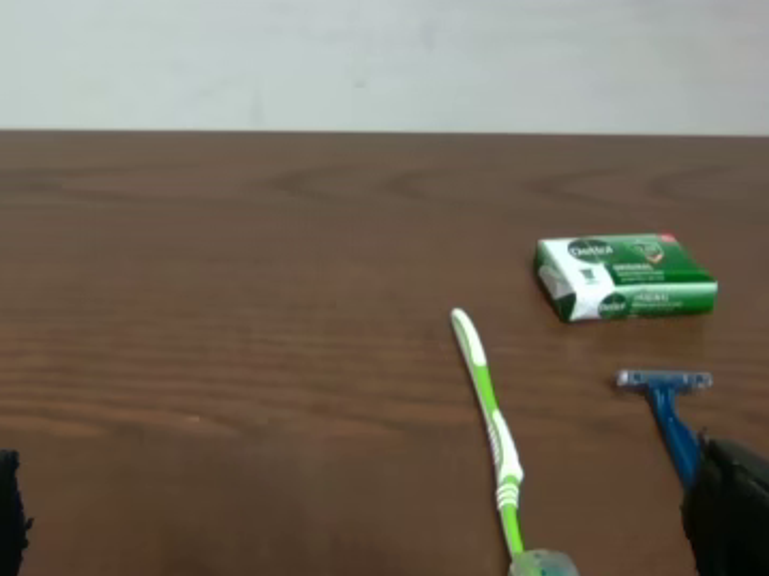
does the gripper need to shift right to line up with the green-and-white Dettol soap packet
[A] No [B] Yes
B
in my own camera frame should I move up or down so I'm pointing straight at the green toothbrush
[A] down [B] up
A
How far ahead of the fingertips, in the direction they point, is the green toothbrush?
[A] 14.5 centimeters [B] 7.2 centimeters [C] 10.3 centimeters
C
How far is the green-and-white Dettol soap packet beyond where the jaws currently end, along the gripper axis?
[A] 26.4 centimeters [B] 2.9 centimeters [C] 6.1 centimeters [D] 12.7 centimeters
A
